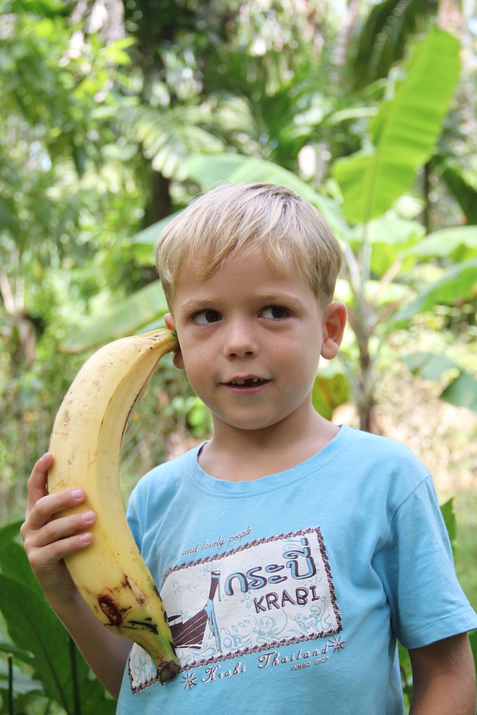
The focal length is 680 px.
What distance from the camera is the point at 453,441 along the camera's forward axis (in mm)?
6098

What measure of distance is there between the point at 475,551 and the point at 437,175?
842 centimetres

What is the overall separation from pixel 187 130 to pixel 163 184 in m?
0.79

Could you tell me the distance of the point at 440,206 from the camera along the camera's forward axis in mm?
16453

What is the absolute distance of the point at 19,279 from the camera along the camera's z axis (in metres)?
8.62

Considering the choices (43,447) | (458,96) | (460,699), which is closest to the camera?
(460,699)

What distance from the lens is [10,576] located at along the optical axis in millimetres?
1587

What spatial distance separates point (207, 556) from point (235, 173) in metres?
3.94

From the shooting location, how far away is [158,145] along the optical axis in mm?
7273

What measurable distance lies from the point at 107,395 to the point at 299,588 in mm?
431

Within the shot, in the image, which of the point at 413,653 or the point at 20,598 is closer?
the point at 413,653

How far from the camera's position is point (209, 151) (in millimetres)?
6352

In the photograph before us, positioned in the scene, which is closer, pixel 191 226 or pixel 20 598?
pixel 191 226

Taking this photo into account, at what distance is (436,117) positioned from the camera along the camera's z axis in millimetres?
4277

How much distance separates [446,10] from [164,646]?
11165mm

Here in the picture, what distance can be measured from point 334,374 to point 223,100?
18.3ft

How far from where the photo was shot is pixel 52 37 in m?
4.69

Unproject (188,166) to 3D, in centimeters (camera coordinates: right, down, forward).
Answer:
(-38, -144, 510)

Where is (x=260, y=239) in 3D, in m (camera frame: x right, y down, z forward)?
(0.04, -0.19, 1.08)

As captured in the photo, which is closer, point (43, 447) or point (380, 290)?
point (380, 290)

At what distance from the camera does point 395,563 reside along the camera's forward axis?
1.04 meters

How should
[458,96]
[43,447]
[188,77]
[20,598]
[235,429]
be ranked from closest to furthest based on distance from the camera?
[235,429]
[20,598]
[43,447]
[188,77]
[458,96]

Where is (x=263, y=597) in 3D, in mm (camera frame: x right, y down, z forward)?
(38, 361, 1021)
